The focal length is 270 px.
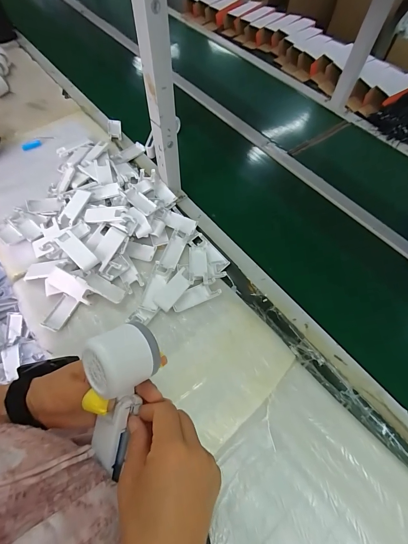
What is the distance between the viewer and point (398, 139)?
860mm

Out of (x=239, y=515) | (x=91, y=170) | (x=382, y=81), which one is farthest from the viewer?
(x=382, y=81)

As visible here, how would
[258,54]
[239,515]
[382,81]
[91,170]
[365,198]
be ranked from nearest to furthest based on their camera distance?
[239,515] → [91,170] → [365,198] → [382,81] → [258,54]

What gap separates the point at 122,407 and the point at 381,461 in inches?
17.25

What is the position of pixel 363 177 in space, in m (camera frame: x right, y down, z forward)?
(0.492, -0.293, 0.831)

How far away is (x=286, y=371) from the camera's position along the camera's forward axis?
0.496 metres

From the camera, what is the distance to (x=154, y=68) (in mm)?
472

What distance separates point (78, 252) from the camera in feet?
1.808

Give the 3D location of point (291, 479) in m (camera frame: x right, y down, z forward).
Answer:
(0.138, 0.329, 0.424)

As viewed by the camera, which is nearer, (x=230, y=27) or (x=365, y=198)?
(x=365, y=198)

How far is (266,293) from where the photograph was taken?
1.913ft

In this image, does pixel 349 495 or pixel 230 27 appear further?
pixel 230 27

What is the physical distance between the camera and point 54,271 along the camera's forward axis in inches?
21.26

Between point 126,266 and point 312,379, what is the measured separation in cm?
43.6

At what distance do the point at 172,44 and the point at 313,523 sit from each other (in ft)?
6.056

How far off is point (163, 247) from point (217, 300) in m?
0.178

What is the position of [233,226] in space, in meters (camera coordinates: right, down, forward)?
(0.088, -0.139, 0.815)

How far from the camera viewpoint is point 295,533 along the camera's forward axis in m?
0.394

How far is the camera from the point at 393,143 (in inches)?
33.79

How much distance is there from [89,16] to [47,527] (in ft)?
5.698

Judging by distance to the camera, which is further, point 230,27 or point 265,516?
point 230,27

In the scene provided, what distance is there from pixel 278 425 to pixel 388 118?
1.019 metres

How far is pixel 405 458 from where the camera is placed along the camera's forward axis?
43.7 cm
